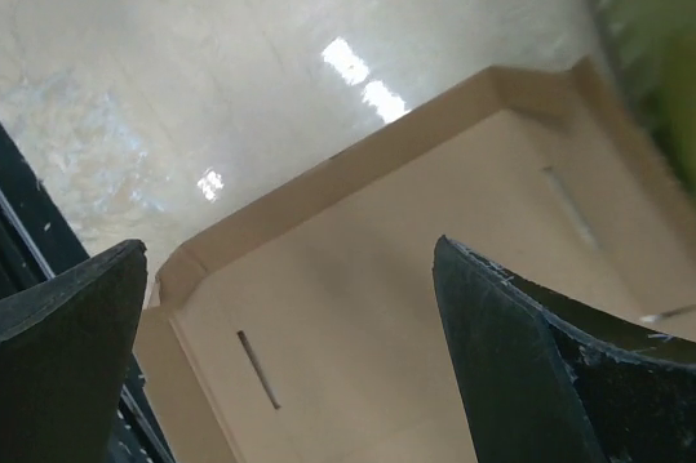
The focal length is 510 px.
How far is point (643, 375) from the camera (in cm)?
5.9
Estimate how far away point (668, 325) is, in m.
0.25
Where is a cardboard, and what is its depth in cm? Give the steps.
Location: (292, 354)
Edge pixels: (177, 453), (666, 172)
Span in the image = sqrt((666 - 177)**2 + (453 - 172)**2) = 564 px
Physical span ~ 30.0 cm
Depth = focal length * physical span / span in the image = 510 * 30.0 / 564 = 27.1 cm
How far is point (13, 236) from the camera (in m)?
0.36
